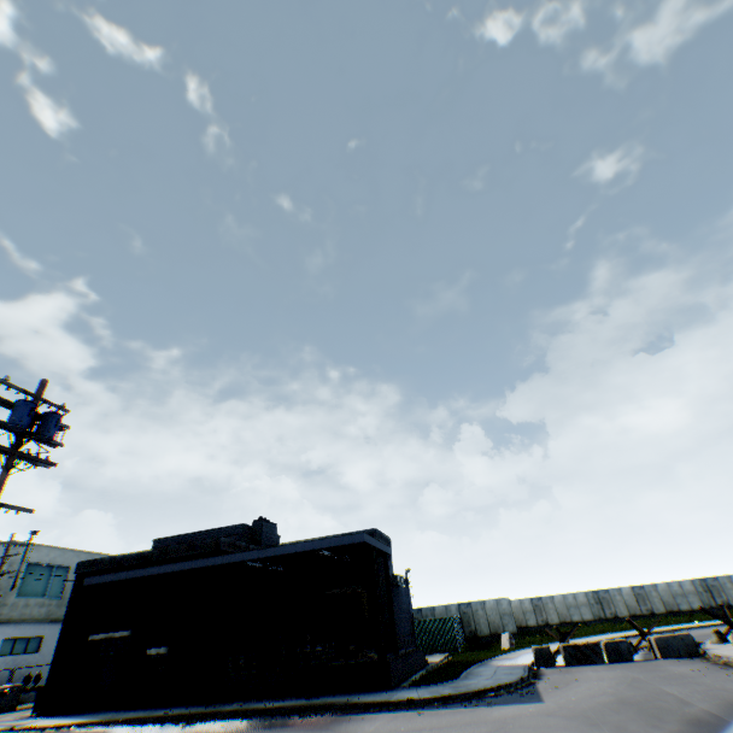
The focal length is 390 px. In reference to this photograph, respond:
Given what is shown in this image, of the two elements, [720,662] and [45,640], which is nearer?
[720,662]

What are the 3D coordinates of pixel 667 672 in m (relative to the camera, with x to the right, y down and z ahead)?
(11.30, 11.55, 14.26)

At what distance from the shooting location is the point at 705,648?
17539 mm

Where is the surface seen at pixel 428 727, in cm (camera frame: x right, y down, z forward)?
(170, 996, 1036)

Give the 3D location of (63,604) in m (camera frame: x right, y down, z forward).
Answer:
(-24.23, 19.18, 30.30)

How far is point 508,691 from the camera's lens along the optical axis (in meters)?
13.9

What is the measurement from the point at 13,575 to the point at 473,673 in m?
32.3

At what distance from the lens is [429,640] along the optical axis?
1217 inches

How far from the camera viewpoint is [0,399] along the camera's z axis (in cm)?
1104

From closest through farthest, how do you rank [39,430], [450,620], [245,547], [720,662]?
[39,430]
[720,662]
[245,547]
[450,620]

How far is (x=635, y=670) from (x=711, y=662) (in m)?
3.06

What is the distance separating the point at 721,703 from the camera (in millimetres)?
9646

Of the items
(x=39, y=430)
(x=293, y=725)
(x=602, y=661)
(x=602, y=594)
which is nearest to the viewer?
(x=39, y=430)

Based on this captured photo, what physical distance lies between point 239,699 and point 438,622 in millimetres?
19464

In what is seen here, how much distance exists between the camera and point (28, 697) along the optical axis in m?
26.7

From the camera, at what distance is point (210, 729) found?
13.0m

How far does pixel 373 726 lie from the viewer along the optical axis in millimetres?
11116

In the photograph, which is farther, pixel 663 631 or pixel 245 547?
pixel 663 631

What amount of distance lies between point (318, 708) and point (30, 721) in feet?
49.7

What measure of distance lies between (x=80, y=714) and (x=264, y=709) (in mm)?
11421

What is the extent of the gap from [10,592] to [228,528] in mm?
17542

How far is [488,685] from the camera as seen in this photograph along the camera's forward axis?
14.2 metres

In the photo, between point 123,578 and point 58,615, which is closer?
point 123,578
